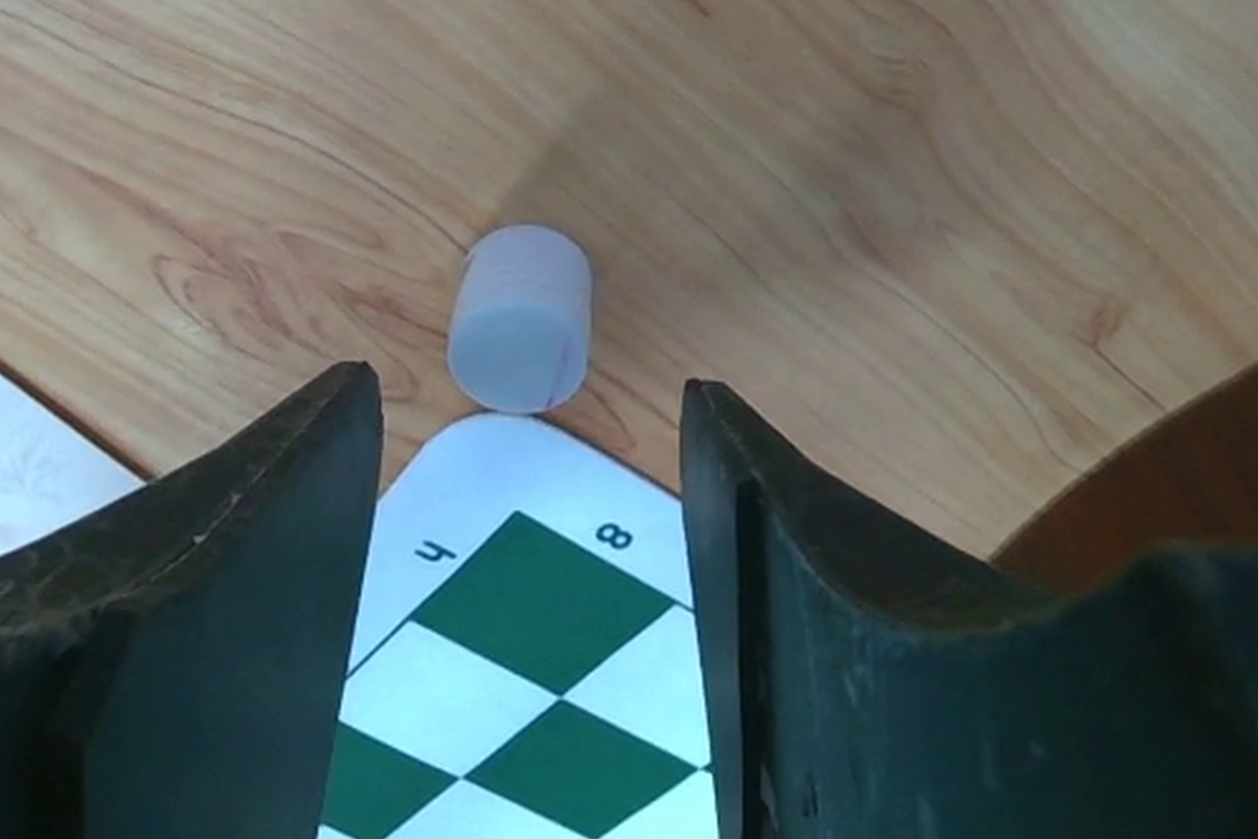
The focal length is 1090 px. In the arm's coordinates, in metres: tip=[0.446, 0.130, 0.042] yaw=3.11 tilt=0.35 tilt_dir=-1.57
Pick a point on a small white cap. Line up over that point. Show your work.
Small white cap: at (521, 319)
Going straight down, the gripper lands at: (525, 380)
Offset right in the picture: about 0.000 m
Offset up in the picture: about 0.009 m
Picture right, in the arm's axes = (cos(yaw), sin(yaw)) = (cos(3.11), sin(3.11)) = (-1.000, 0.032)
Picture up, in the arm's axes = (-sin(yaw), cos(yaw)) = (-0.032, -1.000)
Move = offset right * picture right + offset up * picture up = 0.000 * (-1.000, 0.032) + 0.009 * (-0.032, -1.000) = (0.000, -0.009) m
Target = tip + move = (0.446, 0.130) + (0.000, -0.009) = (0.446, 0.121) m
Distance to move = sqrt(0.000^2 + (-0.009)^2) = 0.009 m
Lined up already (within 0.02 m)? 0.009 < 0.02, so yes
